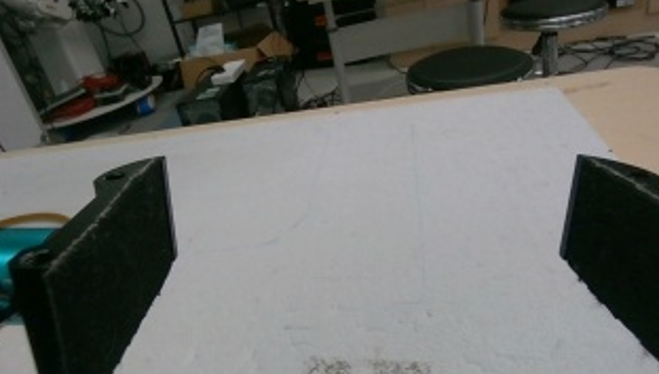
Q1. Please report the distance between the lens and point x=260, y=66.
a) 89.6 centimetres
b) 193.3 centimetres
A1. b

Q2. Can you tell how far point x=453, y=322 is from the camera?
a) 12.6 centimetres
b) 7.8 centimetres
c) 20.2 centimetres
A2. c

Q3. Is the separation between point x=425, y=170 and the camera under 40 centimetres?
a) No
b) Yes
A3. b

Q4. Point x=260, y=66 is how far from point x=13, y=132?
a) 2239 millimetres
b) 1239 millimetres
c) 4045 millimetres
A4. b

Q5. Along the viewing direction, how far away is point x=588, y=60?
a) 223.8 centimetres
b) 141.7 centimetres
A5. a

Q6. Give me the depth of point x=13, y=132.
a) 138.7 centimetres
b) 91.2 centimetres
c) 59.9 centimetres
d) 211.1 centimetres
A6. d

